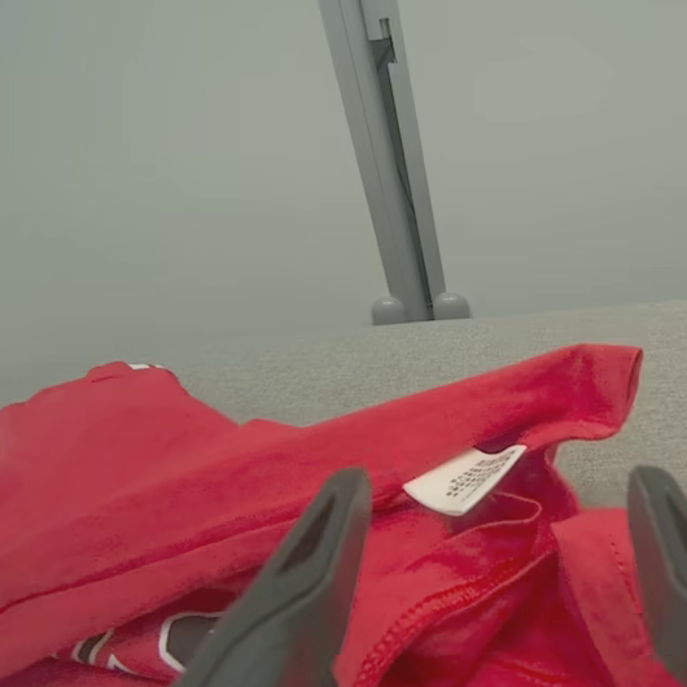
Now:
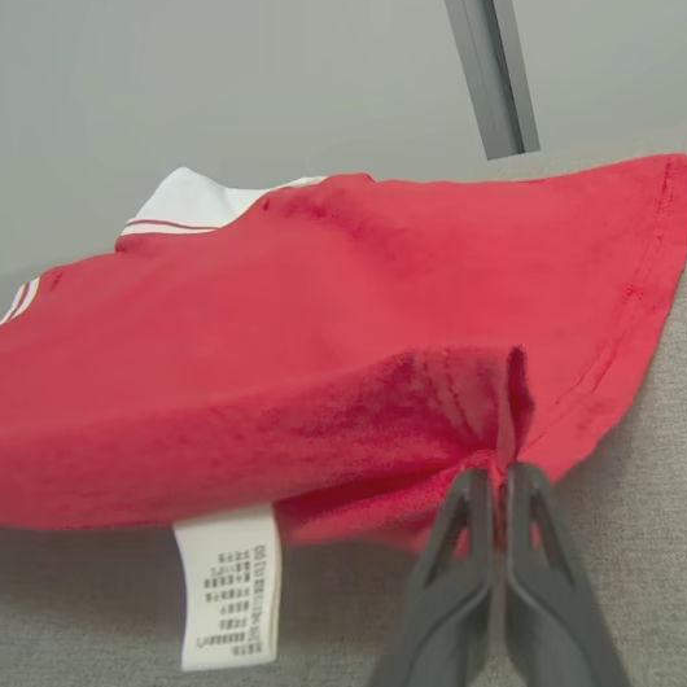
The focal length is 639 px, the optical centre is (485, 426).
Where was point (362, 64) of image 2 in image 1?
[256, 179]
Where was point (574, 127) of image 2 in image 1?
[480, 264]
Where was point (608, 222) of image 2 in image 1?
hidden
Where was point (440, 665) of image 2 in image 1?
on the gripper
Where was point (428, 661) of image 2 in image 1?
on the gripper
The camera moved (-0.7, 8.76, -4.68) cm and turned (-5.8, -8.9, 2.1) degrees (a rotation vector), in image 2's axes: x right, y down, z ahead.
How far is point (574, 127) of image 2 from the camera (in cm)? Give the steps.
In image 1: (480, 264)
Lens distortion: small
With the camera's turn undone = (480, 264) rotated by (5.8, 8.9, -2.1) degrees = (574, 189)
Parallax in y = 189 - 127 = 62 px
Pixels from centre = 189 - 426 = -237 px
Depth = (focal length · move down - pixels from centre · move ahead) / parallax = (639 · 8.76 - (-237) · (-4.68)) / 62 = (5597.64 - 1109.16) / 62 = 4488.48 / 62 = 72.4 cm
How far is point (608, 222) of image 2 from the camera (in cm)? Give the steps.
In image 1: hidden, so can't triangulate
Depth ≈ 27.4 cm
